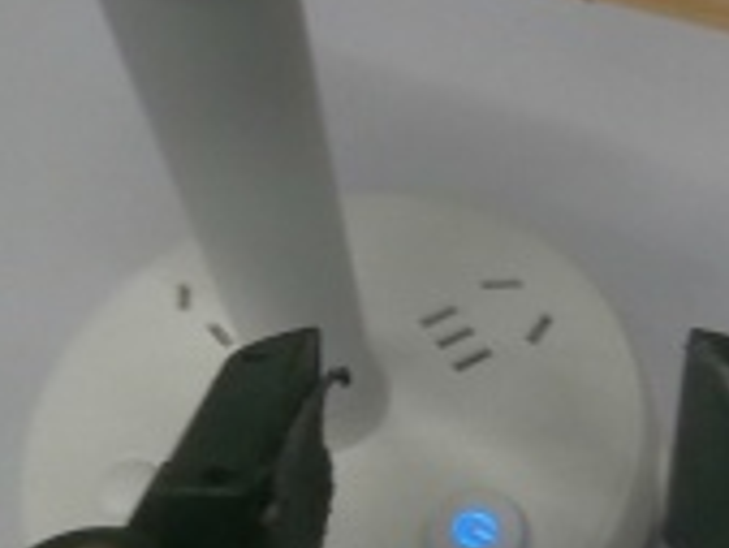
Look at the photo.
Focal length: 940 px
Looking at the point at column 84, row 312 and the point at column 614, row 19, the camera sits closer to the point at column 84, row 312.
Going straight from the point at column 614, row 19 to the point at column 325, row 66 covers 9.0 cm.
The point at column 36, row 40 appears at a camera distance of 33.2 cm.
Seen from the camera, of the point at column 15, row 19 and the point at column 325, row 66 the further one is the point at column 15, row 19.
